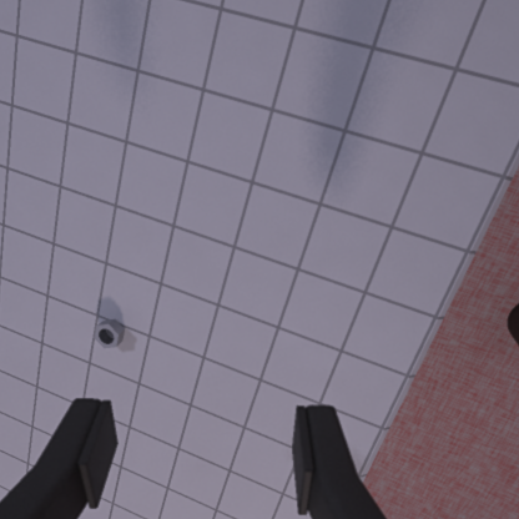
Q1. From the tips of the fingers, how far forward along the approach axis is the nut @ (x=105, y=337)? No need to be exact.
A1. 2 inches

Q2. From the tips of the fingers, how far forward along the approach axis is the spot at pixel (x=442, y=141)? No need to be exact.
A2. 2 inches

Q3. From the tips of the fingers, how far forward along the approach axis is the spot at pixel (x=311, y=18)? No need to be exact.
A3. 2 inches

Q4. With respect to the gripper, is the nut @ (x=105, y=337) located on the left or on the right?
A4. left

